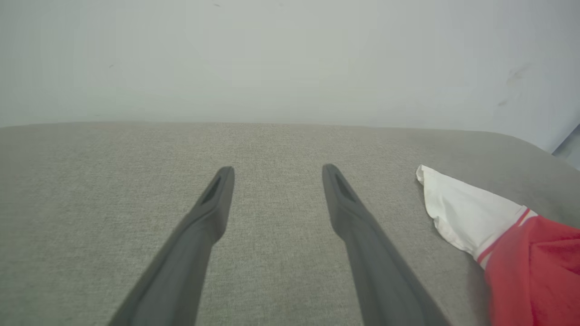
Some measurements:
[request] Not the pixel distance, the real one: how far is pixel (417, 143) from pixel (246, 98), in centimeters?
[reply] About 35.8 cm.
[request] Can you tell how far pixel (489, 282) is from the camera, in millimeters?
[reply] About 159 mm.
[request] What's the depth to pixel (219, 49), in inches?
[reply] About 17.3 in.
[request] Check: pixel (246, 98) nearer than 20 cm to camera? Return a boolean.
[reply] False
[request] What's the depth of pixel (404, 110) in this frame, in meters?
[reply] About 0.612 m.
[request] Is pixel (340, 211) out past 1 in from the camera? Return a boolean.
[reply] True
